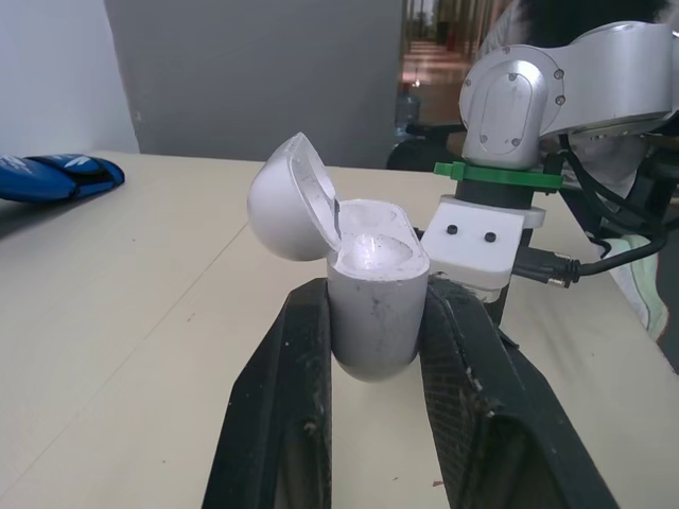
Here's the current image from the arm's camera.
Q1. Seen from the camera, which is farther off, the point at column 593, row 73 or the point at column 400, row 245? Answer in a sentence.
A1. That would be the point at column 593, row 73.

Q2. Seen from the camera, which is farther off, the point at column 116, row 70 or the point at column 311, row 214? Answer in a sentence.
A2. That would be the point at column 116, row 70.

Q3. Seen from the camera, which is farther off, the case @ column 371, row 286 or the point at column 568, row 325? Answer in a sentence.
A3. That would be the point at column 568, row 325.

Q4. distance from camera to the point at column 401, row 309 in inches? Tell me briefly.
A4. Around 3.1 inches.

